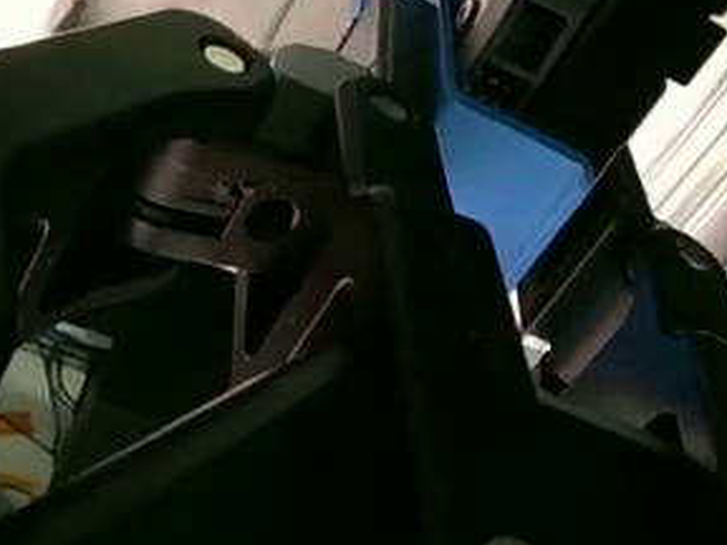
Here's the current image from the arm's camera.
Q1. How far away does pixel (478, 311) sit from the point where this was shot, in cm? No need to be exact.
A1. 9 cm

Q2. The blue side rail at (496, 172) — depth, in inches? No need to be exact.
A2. 5 in

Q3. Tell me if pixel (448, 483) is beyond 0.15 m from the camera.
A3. nope

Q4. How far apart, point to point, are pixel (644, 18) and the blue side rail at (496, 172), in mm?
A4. 28 mm

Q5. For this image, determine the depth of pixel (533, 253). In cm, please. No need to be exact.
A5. 14 cm

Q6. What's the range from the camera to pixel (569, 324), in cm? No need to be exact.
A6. 13 cm

